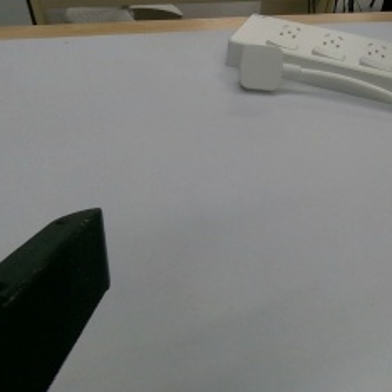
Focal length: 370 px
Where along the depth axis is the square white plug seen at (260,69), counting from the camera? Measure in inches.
12.3
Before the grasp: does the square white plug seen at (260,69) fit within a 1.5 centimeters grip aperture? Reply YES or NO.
NO
